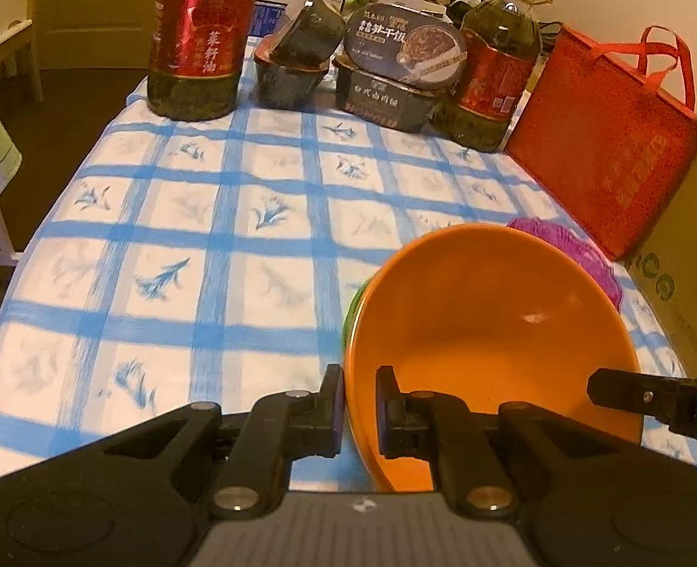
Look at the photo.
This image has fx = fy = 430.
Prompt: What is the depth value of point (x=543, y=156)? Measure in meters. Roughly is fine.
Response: Roughly 0.72m.

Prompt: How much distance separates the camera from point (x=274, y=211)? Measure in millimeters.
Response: Roughly 494mm.

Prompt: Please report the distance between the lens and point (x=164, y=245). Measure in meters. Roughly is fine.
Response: Roughly 0.42m.

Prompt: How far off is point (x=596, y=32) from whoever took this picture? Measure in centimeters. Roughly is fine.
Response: Roughly 128cm.

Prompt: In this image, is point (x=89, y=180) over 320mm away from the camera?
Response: Yes.

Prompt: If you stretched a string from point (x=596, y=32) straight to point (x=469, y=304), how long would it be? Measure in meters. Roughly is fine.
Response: Roughly 1.72m.

